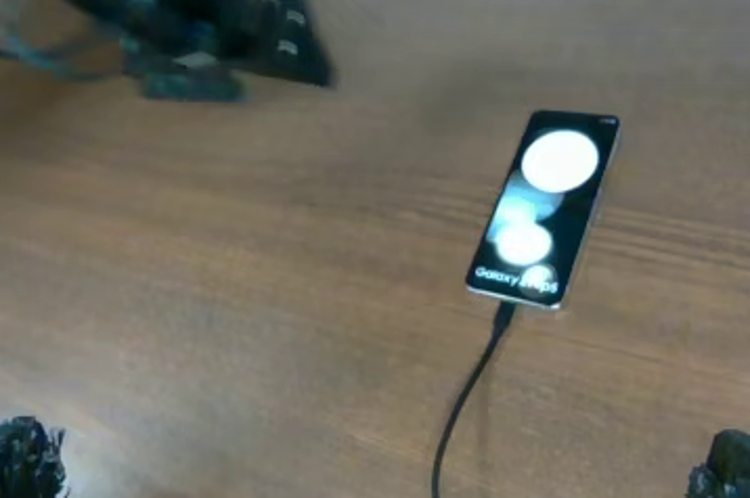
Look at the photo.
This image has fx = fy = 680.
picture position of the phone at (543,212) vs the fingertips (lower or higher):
higher
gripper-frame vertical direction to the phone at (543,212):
down
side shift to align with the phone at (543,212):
4.5 inches to the right
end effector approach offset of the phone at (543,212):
14.9 inches
